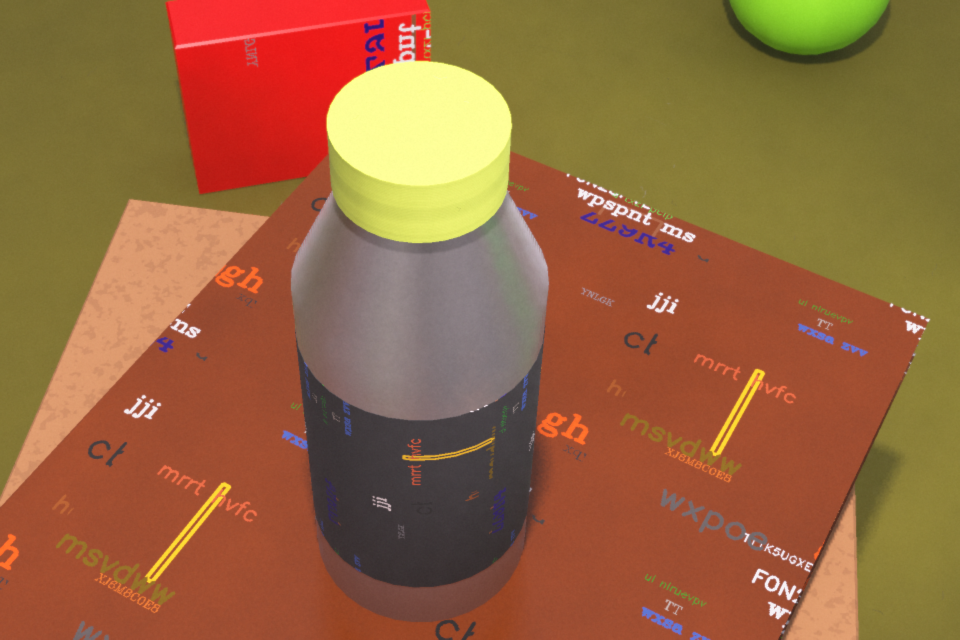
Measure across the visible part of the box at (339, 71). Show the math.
Actual size ≈ 9.0 cm
Edge pixels: (182, 98), (430, 56)
Size in the image = √((430 - 182)² + (98 - 56)²) = 252 px
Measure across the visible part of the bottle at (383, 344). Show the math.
Actual size ≈ 4.5 cm
Edge pixels: (297, 353), (544, 330)
Size in the image = √((544 - 297)² + (353 - 330)²) = 248 px
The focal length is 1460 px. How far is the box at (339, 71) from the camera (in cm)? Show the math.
Depth = focal length · actual size / size in the image = 1460 · 9.0 / 252 = 52.1 cm
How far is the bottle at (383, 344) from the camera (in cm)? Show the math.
Depth = focal length · actual size / size in the image = 1460 · 4.5 / 248 = 26.5 cm
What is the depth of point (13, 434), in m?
0.48
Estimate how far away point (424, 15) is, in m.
0.51
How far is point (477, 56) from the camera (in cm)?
60.8
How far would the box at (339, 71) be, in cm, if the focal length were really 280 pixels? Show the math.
Depth = focal length · actual size / size in the image = 280 · 9.0 / 252 = 10.0 cm
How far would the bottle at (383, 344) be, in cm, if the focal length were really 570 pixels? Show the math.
Depth = focal length · actual size / size in the image = 570 · 4.5 / 248 = 10.3 cm
